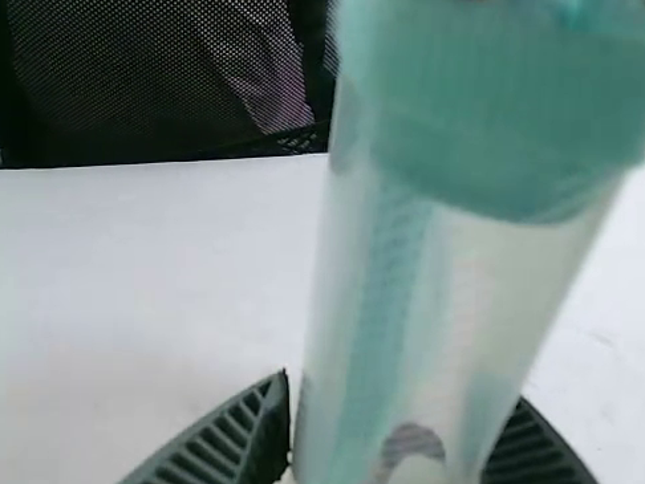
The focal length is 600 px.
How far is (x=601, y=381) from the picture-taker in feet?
0.931

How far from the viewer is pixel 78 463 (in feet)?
0.733

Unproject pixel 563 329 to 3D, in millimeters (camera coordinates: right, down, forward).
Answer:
(125, 46, 310)

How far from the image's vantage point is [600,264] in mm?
361

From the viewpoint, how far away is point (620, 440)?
0.841ft

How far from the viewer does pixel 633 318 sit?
0.323 meters

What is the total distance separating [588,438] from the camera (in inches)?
10.06

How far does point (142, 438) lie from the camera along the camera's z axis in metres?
0.233

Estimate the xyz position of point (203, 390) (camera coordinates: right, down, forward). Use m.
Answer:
(-0.051, 0.063, 0.253)

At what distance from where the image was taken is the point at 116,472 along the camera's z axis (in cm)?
22.0

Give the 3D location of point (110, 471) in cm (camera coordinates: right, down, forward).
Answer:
(-7.9, 8.6, 22.0)

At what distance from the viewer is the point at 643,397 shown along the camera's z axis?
0.277 metres
